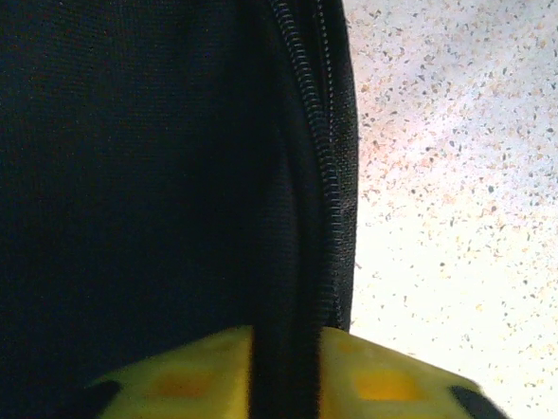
Find the zipper and give the pixel. column 331, row 173
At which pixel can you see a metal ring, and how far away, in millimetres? I can't see the metal ring here.
